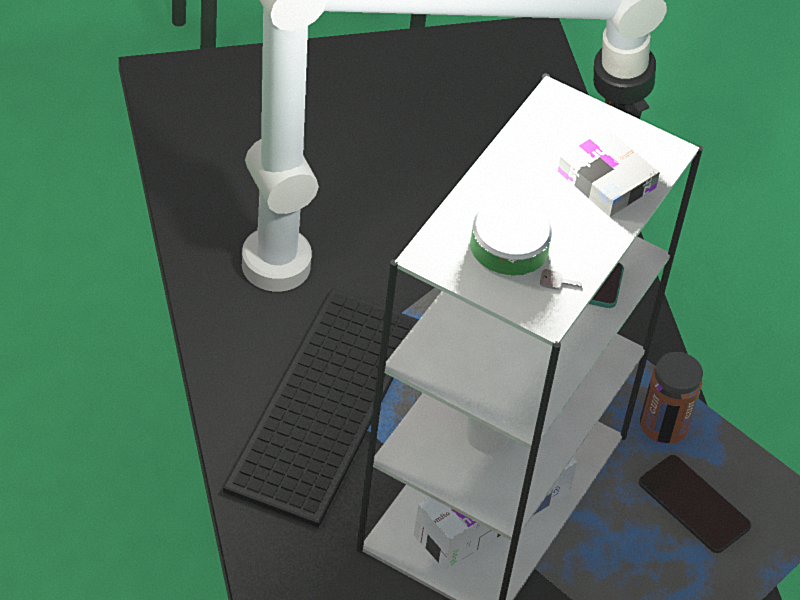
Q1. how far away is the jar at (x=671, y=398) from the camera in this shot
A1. Approximately 2.87 metres.

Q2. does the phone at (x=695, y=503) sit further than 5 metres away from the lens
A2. no

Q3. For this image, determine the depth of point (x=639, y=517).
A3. Looks like 2.88 metres.

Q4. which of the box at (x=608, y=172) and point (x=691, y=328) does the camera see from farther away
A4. Point (x=691, y=328) is the farther one.

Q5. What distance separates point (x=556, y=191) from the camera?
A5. Approximately 2.47 metres.

